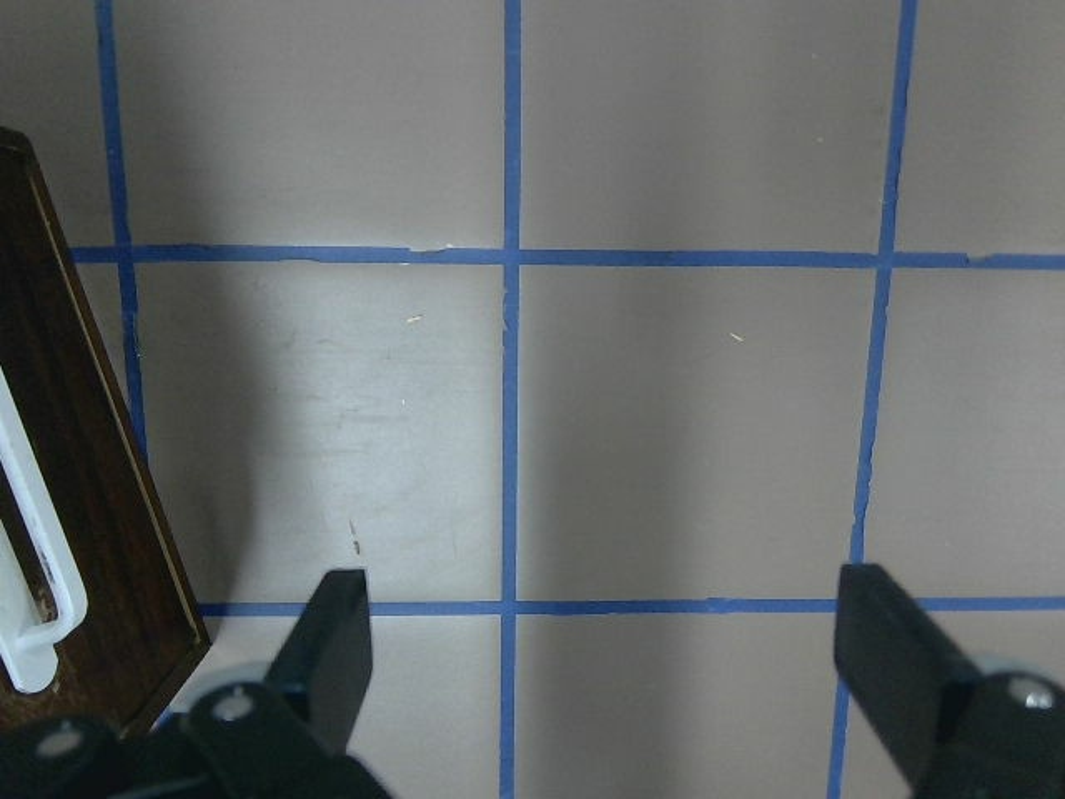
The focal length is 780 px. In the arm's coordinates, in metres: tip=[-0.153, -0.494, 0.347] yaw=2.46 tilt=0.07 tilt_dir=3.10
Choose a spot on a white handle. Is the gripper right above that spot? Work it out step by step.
White handle: pixel (27, 640)
Where the gripper would land: (547, 369)
Gap right in the image ≈ -0.236 m
Gap up in the image ≈ -0.093 m
Image right, in the arm's axes = (cos(yaw), sin(yaw)) = (cos(2.46), sin(2.46)) = (-0.777, 0.630)
Image up, in the arm's axes = (-sin(yaw), cos(yaw)) = (-0.630, -0.777)
Move = gap right × image right + gap up × image up = -0.236 × (-0.777, 0.630) + (-0.093) × (-0.630, -0.777) = (0.242, -0.076) m
New position = tip + move = (-0.153, -0.494) + (0.242, -0.076) = (0.089, -0.570) m
Distance to move = √(0.242² + (-0.076)²) = 0.254 m
Lined up (within 0.02 m)? 0.254 ≥ 0.02, so no
